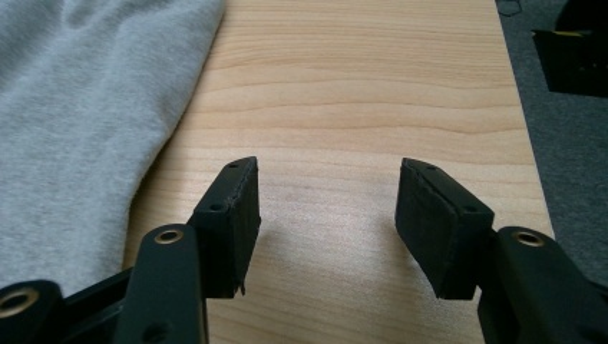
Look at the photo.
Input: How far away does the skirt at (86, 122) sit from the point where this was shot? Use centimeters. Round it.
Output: 14 cm
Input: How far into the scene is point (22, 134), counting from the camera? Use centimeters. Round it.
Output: 14 cm
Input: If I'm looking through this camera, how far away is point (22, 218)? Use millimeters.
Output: 120 mm
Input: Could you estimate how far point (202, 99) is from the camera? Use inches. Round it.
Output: 6 in
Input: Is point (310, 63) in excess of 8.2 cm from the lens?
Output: yes
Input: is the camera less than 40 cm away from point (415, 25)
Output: yes
